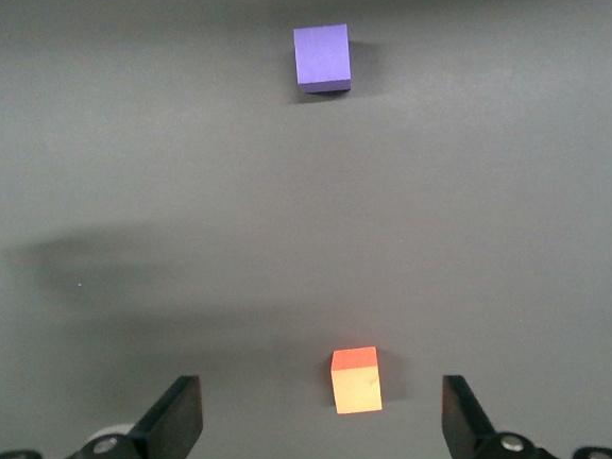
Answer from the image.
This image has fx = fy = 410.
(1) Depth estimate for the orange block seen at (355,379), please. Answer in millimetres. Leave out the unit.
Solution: 540
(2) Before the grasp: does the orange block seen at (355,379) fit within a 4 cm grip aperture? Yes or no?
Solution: no
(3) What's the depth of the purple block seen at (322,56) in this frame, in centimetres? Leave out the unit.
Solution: 47.1
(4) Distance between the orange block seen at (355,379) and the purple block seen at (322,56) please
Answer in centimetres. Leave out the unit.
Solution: 40.2
